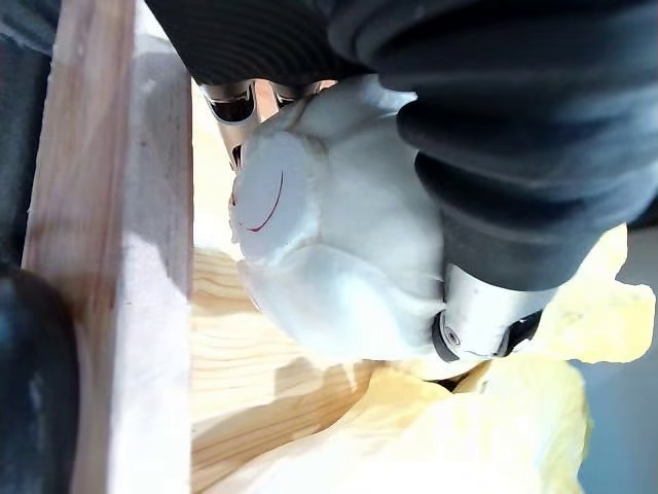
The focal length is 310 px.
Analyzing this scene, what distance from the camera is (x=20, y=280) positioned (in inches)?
3.23

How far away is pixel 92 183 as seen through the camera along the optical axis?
0.287 ft

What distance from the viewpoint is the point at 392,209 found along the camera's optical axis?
0.250 ft

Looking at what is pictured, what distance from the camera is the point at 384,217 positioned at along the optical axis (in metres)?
0.077

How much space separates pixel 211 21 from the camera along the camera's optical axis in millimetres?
69

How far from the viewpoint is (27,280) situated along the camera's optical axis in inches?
3.33

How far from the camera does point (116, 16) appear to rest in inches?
3.73

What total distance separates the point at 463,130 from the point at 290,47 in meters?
0.051

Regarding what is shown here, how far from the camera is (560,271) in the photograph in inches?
2.48

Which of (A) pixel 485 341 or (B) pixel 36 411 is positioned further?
(A) pixel 485 341

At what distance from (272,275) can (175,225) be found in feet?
0.100

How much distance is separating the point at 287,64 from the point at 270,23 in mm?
13

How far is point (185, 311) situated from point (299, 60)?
7.2 cm

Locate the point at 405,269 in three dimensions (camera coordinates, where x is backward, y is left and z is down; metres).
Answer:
(-0.081, -0.018, 0.003)

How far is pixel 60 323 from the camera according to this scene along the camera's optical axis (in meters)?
0.077

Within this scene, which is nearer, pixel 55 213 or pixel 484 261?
pixel 484 261

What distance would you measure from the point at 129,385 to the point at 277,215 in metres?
0.052

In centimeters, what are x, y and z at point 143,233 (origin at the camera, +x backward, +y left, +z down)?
(-8.0, 5.0, -0.6)

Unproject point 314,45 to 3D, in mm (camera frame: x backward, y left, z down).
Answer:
(-74, 6, -50)
